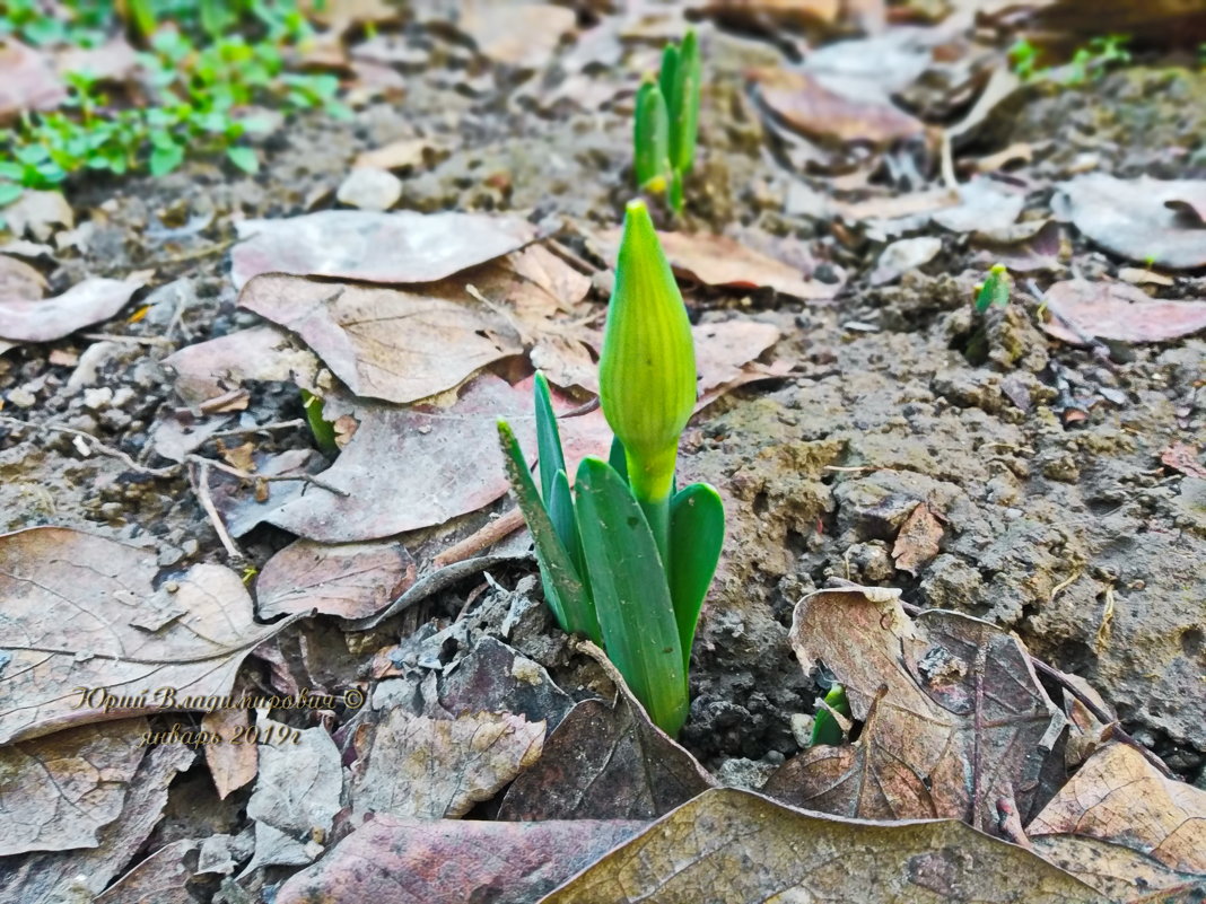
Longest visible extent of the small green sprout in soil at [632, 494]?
about 97 mm

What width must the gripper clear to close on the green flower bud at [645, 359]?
about 17 mm

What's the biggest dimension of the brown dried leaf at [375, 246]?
about 89 mm

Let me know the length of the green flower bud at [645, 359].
about 53 mm

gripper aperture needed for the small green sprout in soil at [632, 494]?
about 38 mm

